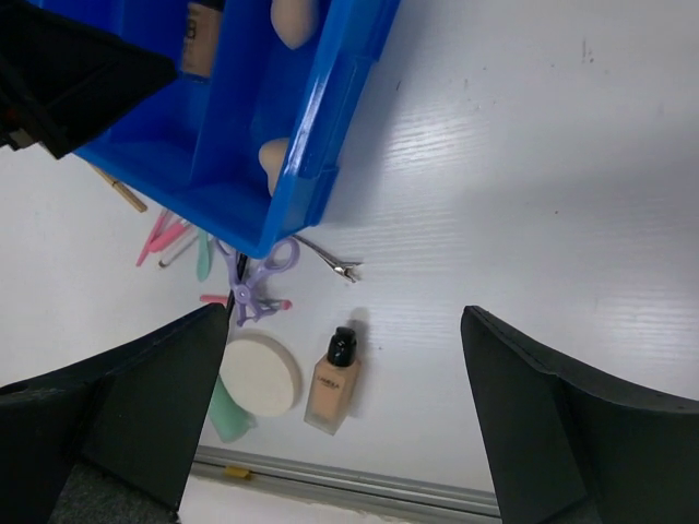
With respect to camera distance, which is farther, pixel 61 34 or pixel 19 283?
pixel 19 283

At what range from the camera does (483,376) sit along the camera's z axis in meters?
0.12

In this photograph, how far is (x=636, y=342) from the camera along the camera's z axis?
288 mm

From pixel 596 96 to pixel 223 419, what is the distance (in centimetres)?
42.4

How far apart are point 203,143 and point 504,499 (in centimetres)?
28.8

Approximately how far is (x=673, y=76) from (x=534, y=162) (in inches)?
3.31

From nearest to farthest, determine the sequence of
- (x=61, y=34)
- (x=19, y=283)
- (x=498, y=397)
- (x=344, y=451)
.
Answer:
(x=498, y=397) < (x=61, y=34) < (x=344, y=451) < (x=19, y=283)

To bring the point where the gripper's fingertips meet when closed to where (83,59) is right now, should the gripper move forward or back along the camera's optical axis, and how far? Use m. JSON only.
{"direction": "forward", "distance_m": 0.063}

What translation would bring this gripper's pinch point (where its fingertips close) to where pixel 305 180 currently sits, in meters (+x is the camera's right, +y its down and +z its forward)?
(-0.029, -0.070, 0.130)

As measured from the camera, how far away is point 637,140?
254 mm

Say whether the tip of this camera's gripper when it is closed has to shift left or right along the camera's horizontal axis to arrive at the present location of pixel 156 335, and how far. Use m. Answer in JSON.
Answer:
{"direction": "left", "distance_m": 0.046}

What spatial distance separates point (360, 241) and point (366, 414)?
16.6 centimetres

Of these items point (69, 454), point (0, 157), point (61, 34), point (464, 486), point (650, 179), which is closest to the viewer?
point (69, 454)

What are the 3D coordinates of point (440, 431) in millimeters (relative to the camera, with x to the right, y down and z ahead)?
(70, 150, 370)

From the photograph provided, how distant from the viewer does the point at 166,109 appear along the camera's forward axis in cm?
36.5

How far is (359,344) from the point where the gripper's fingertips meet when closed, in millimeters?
233

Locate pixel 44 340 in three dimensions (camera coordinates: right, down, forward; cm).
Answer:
(-42.3, 10.9, 56.9)

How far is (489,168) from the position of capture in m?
0.29

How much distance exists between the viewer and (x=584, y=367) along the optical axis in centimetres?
9.0

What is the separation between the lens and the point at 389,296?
35.0 centimetres

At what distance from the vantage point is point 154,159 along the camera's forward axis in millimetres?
335

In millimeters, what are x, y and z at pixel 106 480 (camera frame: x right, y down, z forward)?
(-47, 42, 79)

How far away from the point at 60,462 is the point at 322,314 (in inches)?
12.41

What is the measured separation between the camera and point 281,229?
27.7 cm

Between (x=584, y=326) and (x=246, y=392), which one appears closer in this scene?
(x=584, y=326)

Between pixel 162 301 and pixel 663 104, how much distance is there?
0.46m

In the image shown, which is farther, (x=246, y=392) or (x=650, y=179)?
(x=246, y=392)
